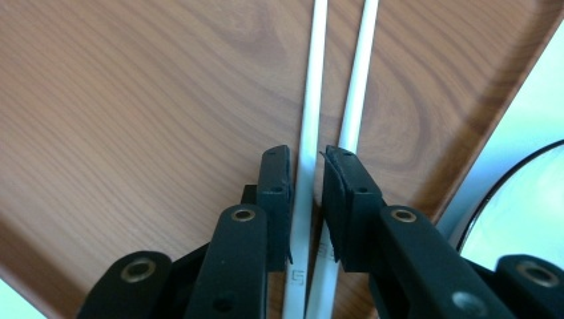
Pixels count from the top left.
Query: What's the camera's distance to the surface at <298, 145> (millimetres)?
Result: 119 millimetres, roughly.
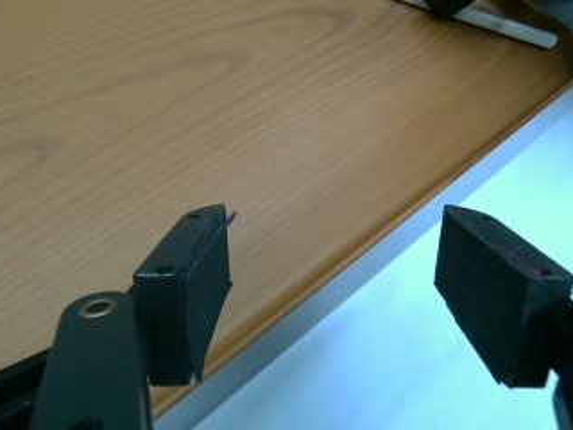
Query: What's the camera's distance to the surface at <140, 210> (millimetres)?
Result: 161 millimetres, roughly.
